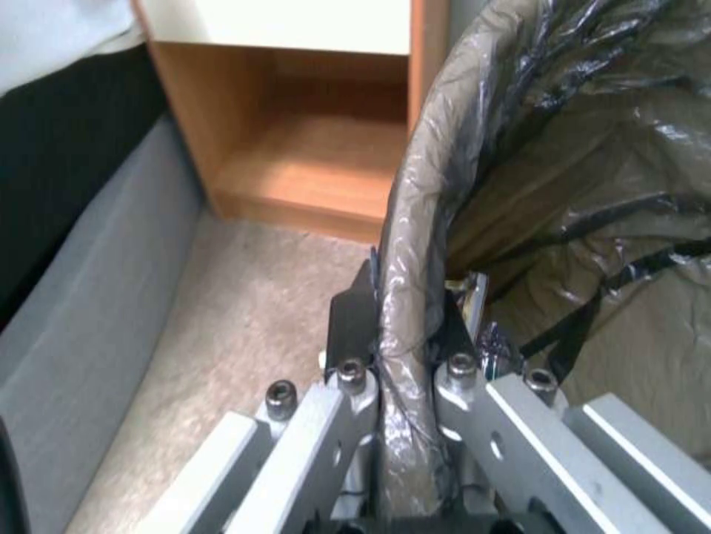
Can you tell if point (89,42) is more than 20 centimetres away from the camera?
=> Yes
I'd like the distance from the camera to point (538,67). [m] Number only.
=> 0.136
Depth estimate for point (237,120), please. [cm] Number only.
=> 67.0
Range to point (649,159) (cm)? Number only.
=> 17.4
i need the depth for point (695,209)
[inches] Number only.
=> 7.1
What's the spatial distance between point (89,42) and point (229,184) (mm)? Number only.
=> 247
